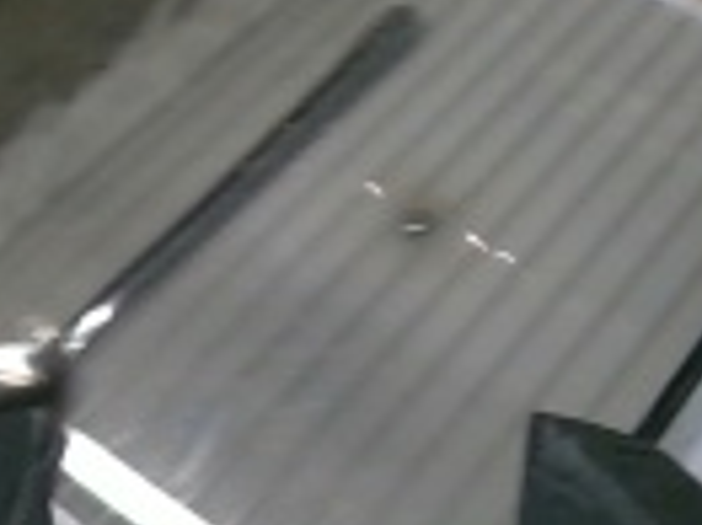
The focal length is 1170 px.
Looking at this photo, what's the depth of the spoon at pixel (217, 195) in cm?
around 28.0 cm
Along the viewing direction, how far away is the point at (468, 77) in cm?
around 30.8 cm
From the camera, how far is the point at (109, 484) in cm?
around 22.8 cm
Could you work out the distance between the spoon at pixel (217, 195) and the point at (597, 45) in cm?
around 10.6 cm
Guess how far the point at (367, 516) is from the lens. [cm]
around 22.5 cm
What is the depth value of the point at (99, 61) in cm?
around 30.2 cm
